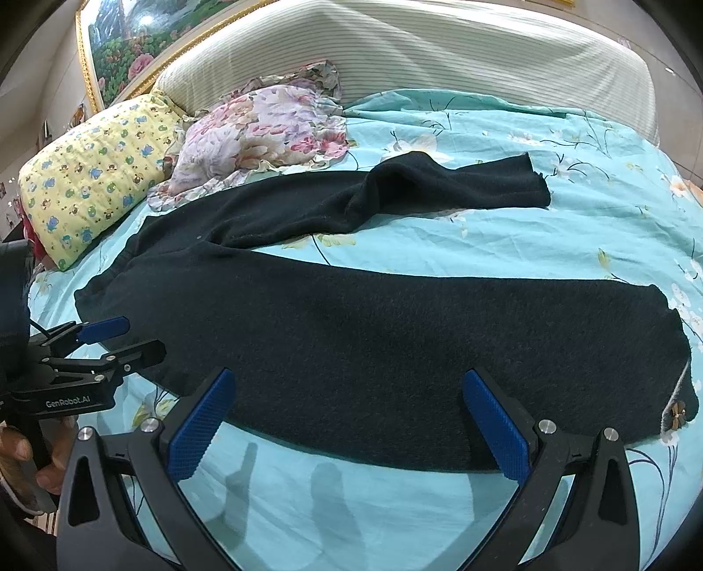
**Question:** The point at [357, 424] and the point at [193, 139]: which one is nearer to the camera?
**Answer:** point at [357, 424]

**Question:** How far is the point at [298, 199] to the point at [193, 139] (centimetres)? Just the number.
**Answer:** 40.6

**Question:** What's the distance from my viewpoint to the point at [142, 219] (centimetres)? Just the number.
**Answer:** 44.7

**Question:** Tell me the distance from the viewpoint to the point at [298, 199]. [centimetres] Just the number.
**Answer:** 32.5

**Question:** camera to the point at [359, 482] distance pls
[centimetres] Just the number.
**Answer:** 10.5

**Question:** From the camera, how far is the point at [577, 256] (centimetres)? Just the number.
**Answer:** 15.6

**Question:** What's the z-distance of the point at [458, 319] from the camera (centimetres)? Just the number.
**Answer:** 14.5

